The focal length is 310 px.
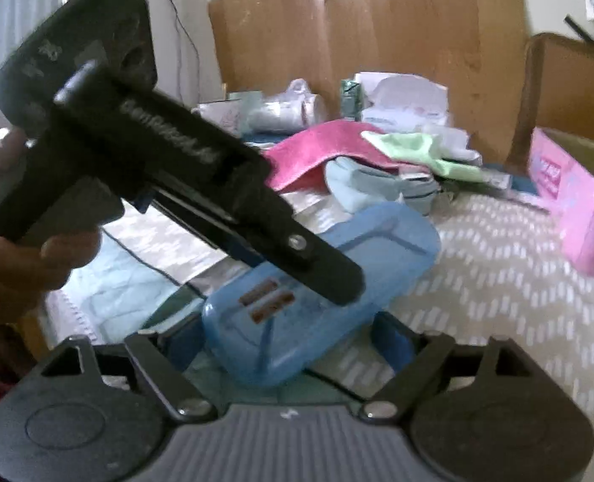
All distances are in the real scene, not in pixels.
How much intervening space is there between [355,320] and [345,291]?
1.7 cm

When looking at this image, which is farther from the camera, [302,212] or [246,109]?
[246,109]

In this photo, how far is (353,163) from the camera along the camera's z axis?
27.0cm

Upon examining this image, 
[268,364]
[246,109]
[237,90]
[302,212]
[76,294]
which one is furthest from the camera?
[237,90]

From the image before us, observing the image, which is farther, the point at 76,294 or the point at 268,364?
the point at 76,294

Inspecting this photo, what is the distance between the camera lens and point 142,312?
0.581ft

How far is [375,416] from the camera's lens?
0.054 meters

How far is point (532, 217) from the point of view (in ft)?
0.799

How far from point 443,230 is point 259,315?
0.570 ft

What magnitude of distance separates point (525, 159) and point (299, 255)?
1.679ft

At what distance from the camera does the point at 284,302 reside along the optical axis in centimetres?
12.6

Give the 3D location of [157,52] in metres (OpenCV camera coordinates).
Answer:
(-0.385, -0.533, 0.704)

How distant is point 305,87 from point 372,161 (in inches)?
15.32

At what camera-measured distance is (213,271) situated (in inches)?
8.11

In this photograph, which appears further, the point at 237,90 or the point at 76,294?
the point at 237,90

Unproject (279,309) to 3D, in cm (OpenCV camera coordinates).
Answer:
(-0.7, 2.8, 12.4)

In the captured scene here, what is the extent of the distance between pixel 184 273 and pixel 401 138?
0.868ft

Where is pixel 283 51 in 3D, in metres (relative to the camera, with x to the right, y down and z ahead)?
(-0.027, -0.429, 0.620)

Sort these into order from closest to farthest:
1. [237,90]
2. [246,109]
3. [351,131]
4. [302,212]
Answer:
[302,212] < [351,131] < [246,109] < [237,90]

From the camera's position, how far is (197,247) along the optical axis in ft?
0.774

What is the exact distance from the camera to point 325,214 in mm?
259

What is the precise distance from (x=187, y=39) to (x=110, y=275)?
825 millimetres

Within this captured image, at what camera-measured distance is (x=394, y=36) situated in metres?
0.471
